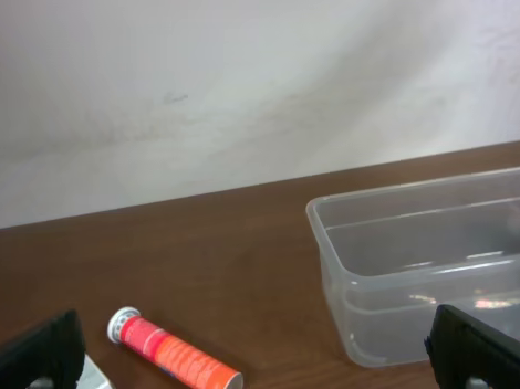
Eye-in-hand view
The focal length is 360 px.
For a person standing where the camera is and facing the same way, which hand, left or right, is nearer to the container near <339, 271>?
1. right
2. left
1. right
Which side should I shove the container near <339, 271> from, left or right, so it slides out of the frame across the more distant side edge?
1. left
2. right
2. right
